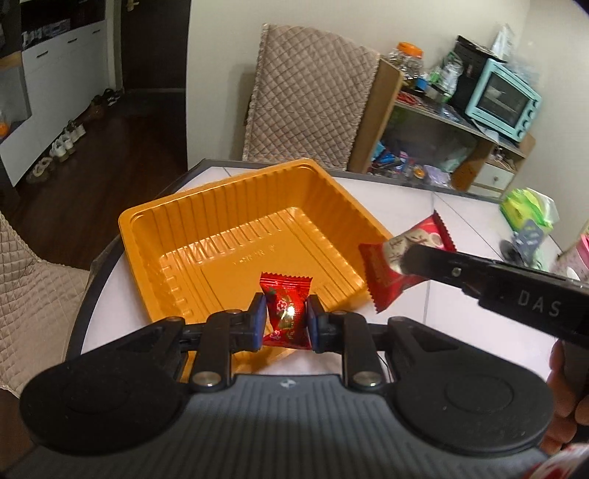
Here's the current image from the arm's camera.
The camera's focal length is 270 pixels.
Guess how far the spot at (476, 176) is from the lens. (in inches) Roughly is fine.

41in

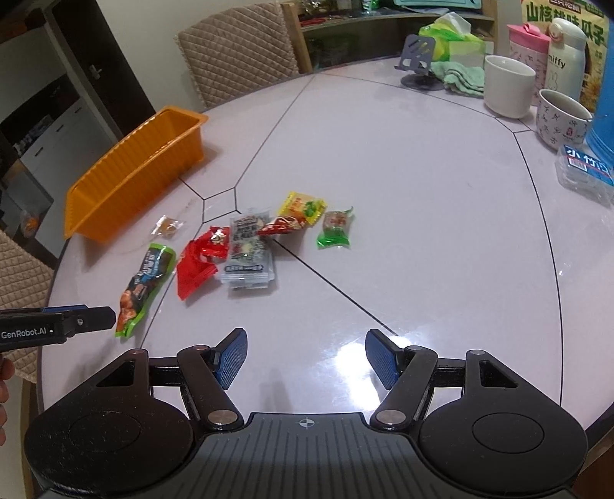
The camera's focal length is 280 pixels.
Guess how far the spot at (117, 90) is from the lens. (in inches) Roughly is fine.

82in

